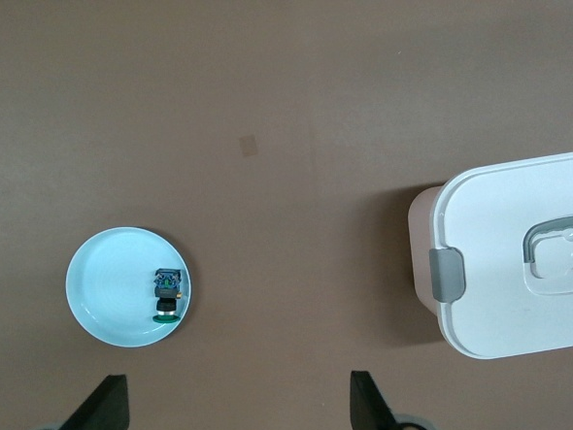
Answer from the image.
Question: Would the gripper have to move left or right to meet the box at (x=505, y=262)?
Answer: Right

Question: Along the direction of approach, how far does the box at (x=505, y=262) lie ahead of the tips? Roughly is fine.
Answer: Approx. 29 centimetres

